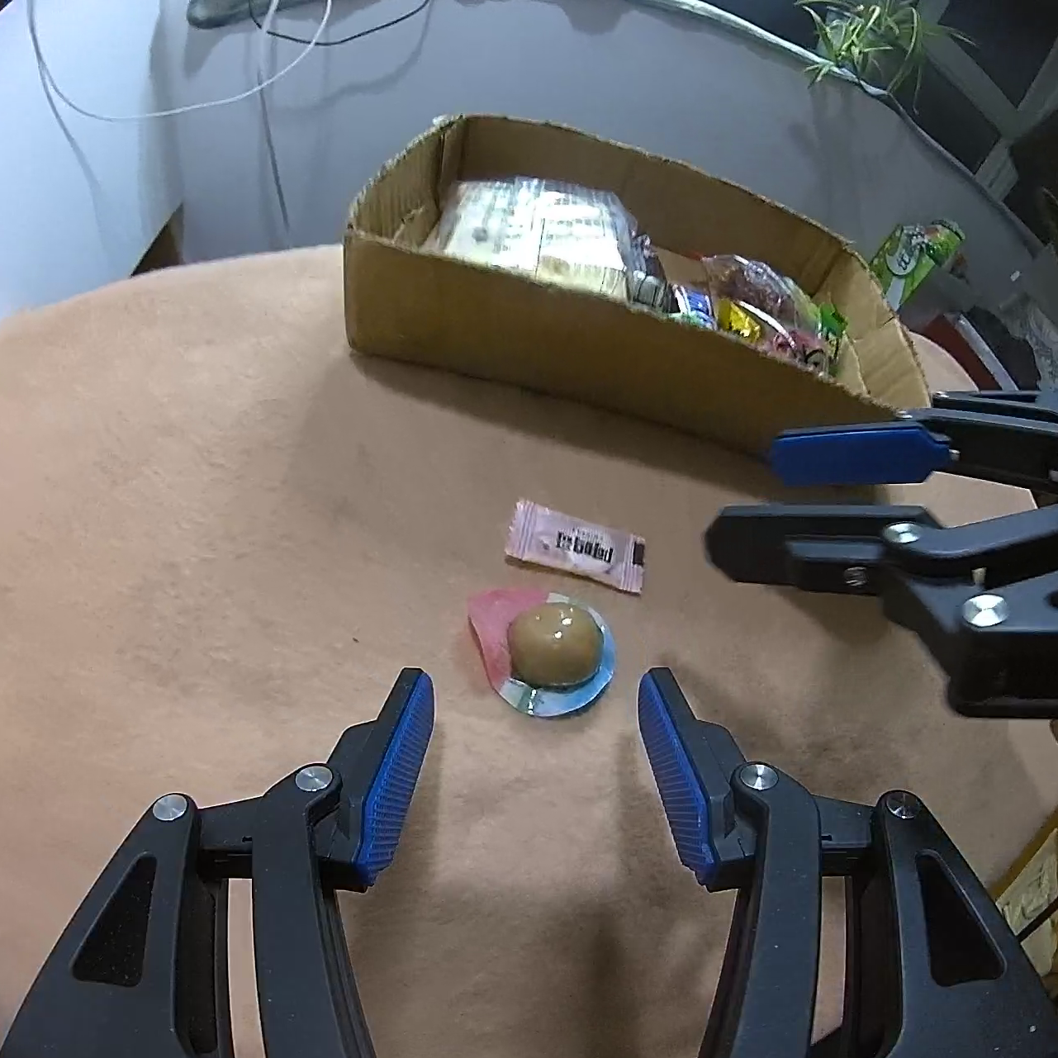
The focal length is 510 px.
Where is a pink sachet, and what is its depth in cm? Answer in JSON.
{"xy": [575, 547], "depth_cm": 17.4}
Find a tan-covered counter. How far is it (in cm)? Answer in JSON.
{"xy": [132, 513], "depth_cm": 14.4}
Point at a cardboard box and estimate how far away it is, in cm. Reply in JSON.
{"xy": [546, 348], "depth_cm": 17.3}
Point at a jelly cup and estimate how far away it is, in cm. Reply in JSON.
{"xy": [552, 649], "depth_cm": 14.5}
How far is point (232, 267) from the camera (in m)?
0.205
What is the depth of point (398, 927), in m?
0.112
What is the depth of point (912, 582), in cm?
7.1
